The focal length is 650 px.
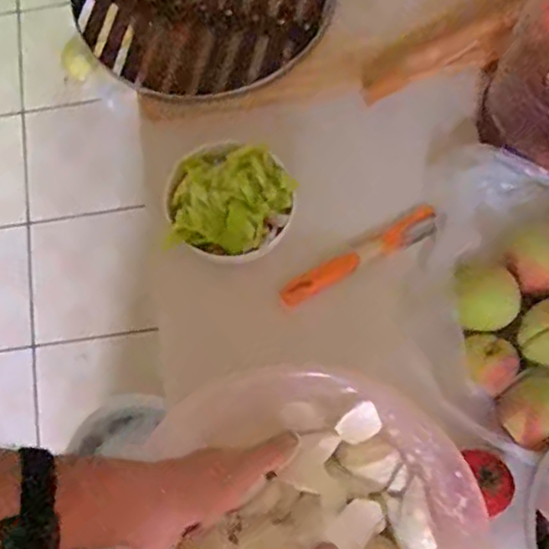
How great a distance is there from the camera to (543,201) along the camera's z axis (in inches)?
24.54

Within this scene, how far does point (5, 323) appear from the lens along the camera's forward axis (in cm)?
148.6

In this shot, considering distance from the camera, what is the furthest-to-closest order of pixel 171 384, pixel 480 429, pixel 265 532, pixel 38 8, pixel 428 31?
pixel 38 8, pixel 171 384, pixel 428 31, pixel 480 429, pixel 265 532

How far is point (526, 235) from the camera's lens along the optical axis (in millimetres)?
614

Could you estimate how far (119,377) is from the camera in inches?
56.84

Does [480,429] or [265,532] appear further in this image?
[480,429]

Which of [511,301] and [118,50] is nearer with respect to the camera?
[511,301]

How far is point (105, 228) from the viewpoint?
1.532 metres

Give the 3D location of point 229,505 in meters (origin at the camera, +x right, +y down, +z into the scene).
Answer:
(-0.036, 0.187, 0.505)

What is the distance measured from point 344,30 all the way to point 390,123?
117 millimetres

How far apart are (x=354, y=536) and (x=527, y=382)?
20.2cm

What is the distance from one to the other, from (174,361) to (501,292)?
942mm

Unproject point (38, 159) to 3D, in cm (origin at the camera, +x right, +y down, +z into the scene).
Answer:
(-57.9, -27.9, 158.7)

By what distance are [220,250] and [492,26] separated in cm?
37.4

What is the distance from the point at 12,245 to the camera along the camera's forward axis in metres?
1.554

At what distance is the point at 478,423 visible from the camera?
57.0 cm

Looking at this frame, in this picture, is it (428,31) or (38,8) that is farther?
(38,8)

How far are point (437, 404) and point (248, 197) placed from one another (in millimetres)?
252

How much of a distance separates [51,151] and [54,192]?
4.01 inches

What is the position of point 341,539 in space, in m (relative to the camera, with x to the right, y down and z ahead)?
(0.054, 0.218, 0.517)

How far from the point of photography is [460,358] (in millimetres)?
579

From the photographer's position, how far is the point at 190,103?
0.704m

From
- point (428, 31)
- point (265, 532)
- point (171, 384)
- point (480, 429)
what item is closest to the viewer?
point (265, 532)
